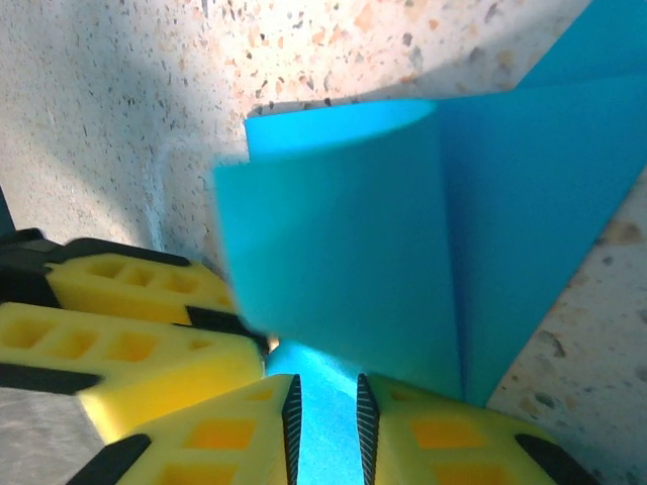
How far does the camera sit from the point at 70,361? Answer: roughly 8.3 cm
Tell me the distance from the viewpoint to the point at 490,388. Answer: roughly 6.8 cm
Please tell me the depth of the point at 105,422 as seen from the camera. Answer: roughly 7.7 cm
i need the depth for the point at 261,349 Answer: roughly 11.1 cm
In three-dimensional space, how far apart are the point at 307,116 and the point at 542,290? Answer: roughly 5.2 cm
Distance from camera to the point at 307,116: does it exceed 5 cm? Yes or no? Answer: yes
